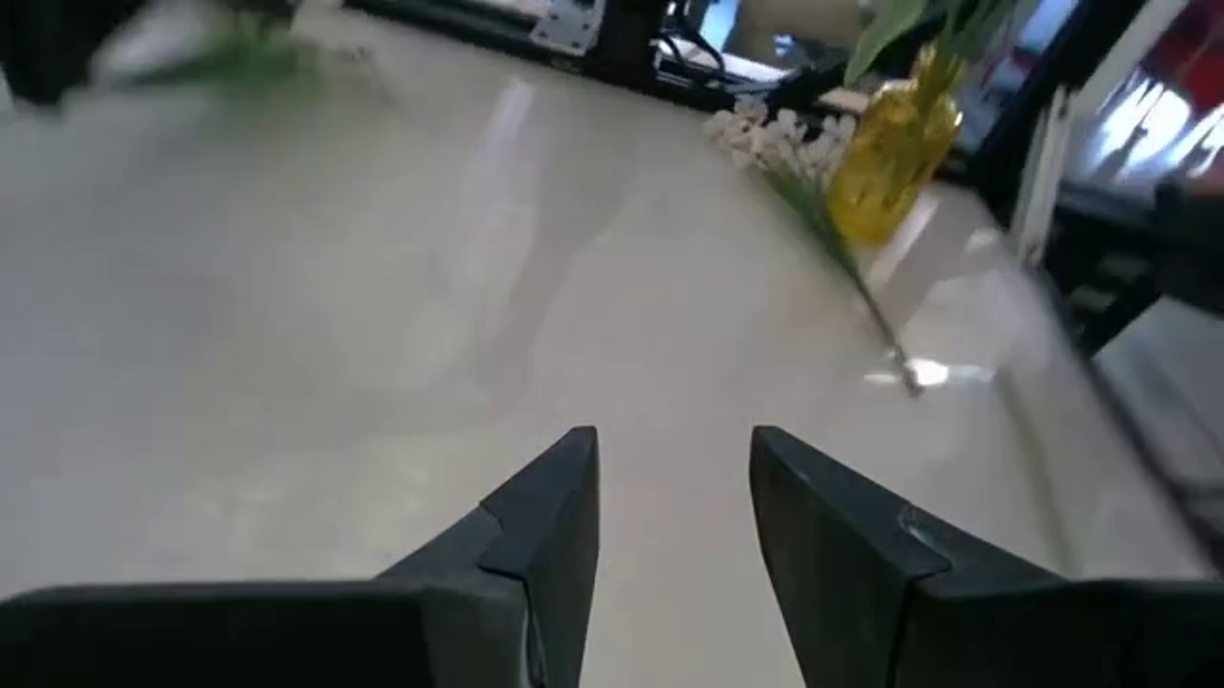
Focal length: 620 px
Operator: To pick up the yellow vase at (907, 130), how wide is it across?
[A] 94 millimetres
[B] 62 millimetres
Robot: [B] 62 millimetres
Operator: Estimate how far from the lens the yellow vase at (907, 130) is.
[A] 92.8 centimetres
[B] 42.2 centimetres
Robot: [B] 42.2 centimetres
